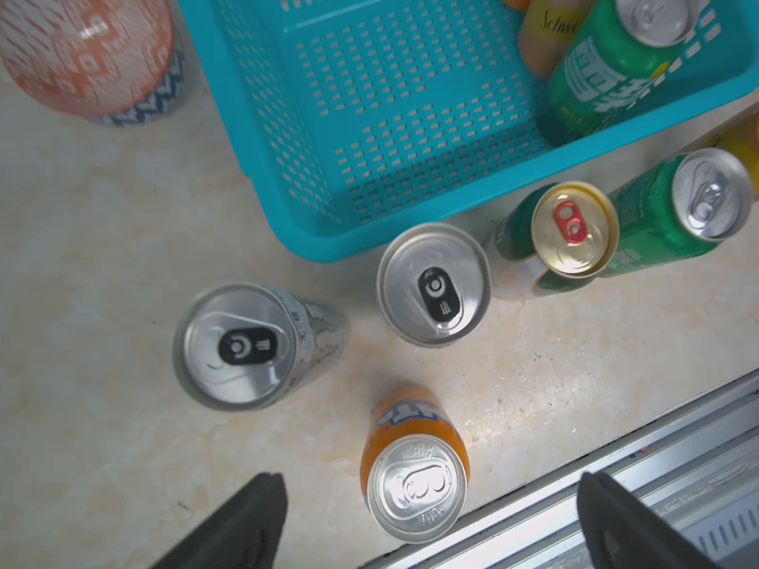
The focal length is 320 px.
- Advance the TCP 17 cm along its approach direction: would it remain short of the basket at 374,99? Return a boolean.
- true
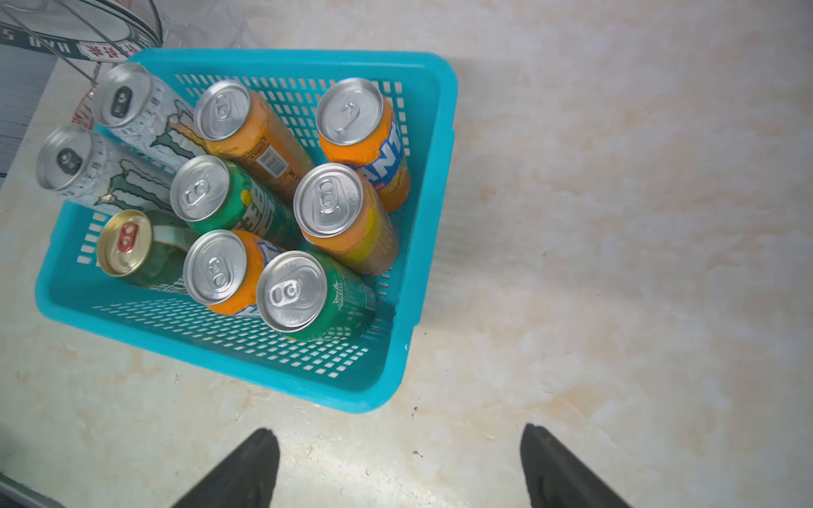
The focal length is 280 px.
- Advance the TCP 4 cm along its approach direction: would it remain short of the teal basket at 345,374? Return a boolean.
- true
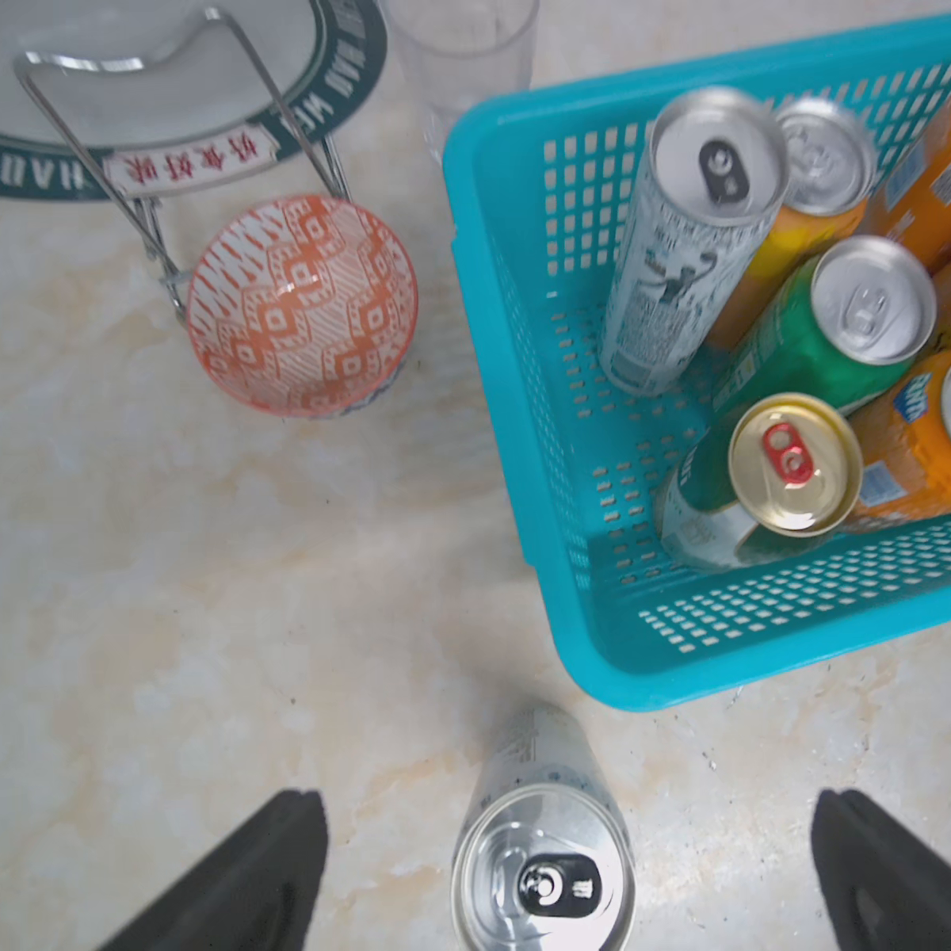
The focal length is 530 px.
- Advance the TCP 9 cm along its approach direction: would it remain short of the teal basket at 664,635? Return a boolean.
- true
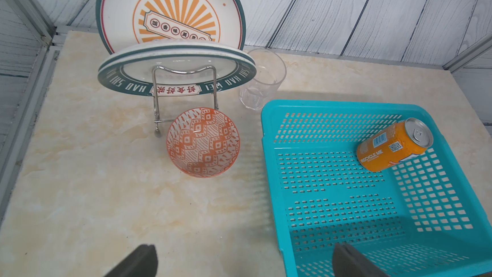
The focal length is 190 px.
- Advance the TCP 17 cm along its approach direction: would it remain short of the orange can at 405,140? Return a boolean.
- true
